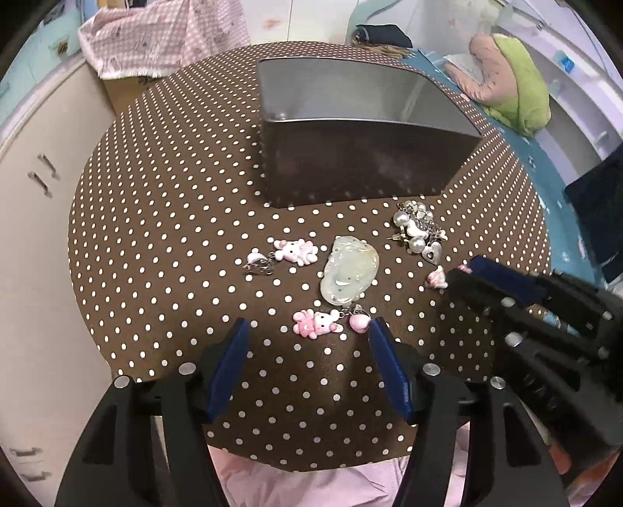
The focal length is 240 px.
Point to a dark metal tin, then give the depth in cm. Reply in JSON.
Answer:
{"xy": [362, 156], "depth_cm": 12.5}

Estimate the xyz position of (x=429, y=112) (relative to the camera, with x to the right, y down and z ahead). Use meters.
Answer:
(0.101, -0.129, 0.162)

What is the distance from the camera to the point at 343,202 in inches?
6.44

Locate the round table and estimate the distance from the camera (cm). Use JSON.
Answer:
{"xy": [163, 218], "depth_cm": 14.6}

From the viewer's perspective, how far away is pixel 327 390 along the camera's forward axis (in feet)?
0.381

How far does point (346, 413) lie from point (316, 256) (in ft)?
0.301

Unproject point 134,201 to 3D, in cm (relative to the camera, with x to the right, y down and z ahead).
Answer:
(-14.1, -4.8, 14.9)

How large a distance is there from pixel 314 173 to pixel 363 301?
79 mm

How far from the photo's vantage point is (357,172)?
13.8 centimetres

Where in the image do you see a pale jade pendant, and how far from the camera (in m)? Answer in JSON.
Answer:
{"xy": [350, 273], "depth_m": 0.134}

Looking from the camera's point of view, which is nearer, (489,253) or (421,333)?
(421,333)

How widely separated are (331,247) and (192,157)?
0.138 m

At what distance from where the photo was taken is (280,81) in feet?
0.485

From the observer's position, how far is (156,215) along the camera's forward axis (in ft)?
0.490

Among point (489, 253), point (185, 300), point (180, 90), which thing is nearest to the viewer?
point (185, 300)

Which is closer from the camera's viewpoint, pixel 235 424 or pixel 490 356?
pixel 235 424

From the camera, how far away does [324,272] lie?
0.440 feet

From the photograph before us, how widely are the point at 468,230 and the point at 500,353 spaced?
0.429 feet

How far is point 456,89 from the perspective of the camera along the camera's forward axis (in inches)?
37.24

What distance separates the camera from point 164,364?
0.362 feet

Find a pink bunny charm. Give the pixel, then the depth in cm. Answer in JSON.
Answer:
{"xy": [317, 323], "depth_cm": 12.4}
